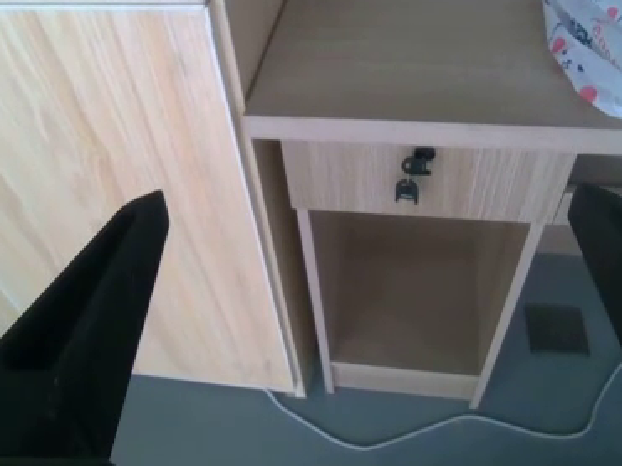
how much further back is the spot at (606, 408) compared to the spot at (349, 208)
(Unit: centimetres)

37.3 centimeters

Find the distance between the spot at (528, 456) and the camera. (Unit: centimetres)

95.4 centimeters

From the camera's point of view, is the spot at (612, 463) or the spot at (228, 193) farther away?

the spot at (612, 463)

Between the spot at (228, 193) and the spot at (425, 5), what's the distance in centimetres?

30.4 centimeters

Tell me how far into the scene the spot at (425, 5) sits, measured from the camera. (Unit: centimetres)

62.1 centimeters

